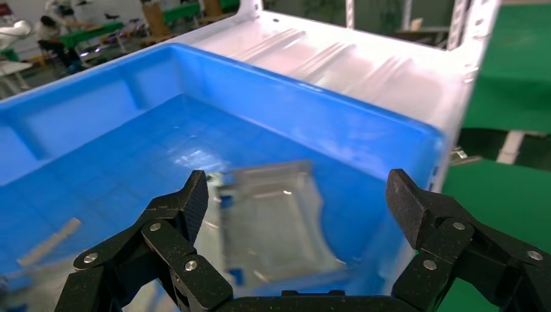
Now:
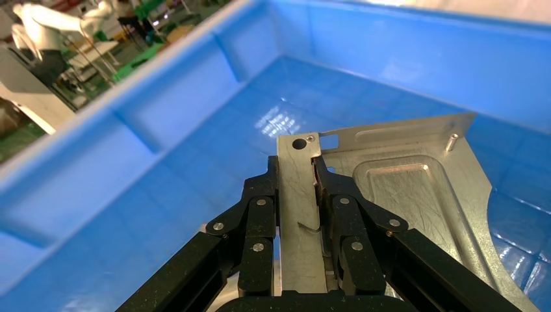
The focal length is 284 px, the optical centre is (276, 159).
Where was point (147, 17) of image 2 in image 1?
[74, 47]
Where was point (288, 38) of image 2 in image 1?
[189, 82]
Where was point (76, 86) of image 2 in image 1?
out of view
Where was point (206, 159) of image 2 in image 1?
[94, 169]
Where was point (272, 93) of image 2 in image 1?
[169, 122]
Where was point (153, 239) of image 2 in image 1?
[17, 235]
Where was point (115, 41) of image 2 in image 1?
[29, 64]
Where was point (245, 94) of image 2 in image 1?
[144, 121]
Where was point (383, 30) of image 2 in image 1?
[252, 86]
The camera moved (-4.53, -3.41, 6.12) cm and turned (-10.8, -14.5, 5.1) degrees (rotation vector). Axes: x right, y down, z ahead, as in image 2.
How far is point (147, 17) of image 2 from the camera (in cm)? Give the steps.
Same point in image 1: (74, 47)
Lens distortion: small
Without the rotation = (74, 47) rotated by (10.8, 14.5, -5.1) degrees = (145, 16)
Shift in x = 145 − 147 = -2 px, too small to triangulate
Depth ≈ 248.9 cm
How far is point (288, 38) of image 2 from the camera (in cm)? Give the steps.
Same point in image 1: (189, 82)
Lens distortion: small
Without the rotation = (189, 82) rotated by (10.8, 14.5, -5.1) degrees = (251, 31)
Shift in x = 251 − 288 = -37 px
Pixels from centre = 251 − 276 = -25 px
Depth = (focal length × move right − pixels from centre × move ahead) ÷ shift = (284 × (-4.53) − (-25) × 6.12) ÷ (-37) = (-1286.52 − (-153)) ÷ (-37) = -1133.52 ÷ (-37) = 30.6 cm
